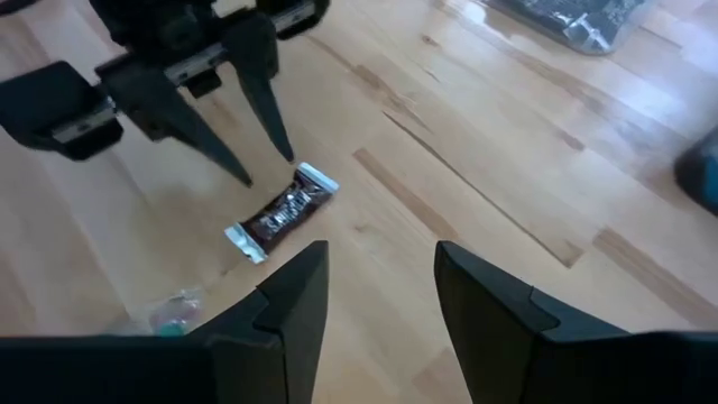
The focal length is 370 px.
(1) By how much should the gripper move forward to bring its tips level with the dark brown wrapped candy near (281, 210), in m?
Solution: 0.132 meters
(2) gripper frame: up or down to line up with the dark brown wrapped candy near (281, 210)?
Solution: down
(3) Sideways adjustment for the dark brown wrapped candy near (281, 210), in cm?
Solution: 6.2 centimeters left
